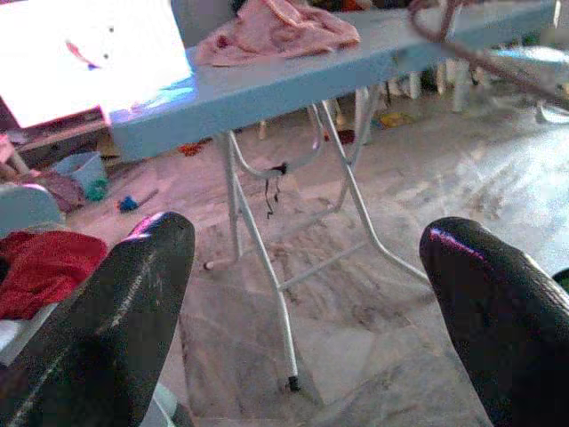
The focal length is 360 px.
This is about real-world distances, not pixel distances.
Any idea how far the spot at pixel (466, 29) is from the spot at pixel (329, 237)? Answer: Just about 87.9 centimeters.
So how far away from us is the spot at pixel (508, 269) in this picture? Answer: Its depth is about 7.0 centimeters.
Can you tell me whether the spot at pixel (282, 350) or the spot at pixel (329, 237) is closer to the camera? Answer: It looks like the spot at pixel (282, 350) is nearer.
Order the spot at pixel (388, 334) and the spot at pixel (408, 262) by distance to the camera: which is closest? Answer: The spot at pixel (388, 334) is in front.
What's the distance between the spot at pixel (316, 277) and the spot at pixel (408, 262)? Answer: They're about 29.6 centimeters apart.
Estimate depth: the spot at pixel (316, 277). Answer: 115.5 centimeters or so.
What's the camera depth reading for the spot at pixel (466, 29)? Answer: Close to 51.5 centimeters.
